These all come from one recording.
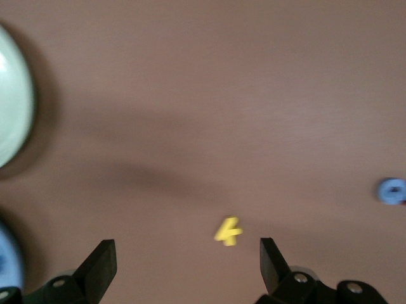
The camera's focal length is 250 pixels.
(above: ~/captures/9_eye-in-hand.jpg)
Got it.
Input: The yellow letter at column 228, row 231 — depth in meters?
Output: 0.300 m
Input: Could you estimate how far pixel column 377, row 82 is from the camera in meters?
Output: 0.274 m
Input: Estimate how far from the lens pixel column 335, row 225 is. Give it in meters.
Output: 0.302 m
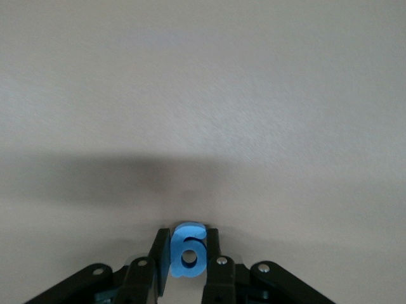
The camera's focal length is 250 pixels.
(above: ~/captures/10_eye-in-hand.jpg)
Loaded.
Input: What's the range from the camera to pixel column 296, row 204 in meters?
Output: 0.164 m
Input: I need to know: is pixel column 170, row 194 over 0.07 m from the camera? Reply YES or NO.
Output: YES
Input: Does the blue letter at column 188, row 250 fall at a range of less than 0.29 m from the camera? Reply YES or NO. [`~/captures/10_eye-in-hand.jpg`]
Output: YES
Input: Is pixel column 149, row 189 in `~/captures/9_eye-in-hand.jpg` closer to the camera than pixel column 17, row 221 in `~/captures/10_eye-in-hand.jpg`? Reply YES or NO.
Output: NO
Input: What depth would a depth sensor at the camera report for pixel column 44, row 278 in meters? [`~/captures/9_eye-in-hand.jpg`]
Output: 0.325 m
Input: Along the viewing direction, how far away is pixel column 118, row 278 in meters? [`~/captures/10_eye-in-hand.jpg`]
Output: 0.113 m
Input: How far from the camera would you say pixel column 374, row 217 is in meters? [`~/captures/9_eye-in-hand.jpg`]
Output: 0.299 m
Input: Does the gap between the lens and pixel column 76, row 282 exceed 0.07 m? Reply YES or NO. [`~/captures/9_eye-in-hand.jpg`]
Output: YES
